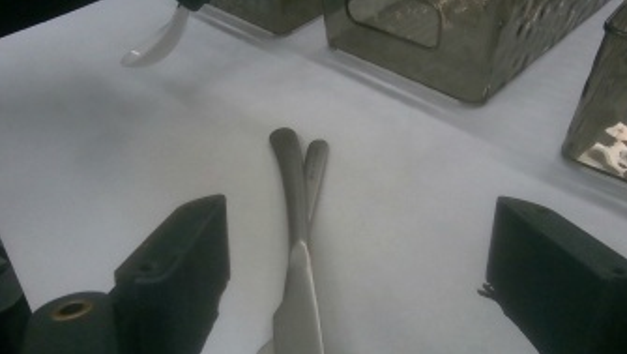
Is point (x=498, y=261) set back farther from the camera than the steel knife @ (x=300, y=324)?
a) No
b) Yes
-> a
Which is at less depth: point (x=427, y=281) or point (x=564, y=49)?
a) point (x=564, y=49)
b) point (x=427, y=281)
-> b
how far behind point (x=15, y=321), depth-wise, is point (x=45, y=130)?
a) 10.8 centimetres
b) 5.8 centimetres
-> a
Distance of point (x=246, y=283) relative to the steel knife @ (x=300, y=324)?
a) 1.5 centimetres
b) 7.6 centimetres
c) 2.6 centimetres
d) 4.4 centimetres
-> d
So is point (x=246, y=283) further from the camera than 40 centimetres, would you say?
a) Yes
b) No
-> b
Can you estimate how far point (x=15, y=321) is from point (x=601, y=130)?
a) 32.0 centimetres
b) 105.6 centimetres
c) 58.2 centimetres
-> a
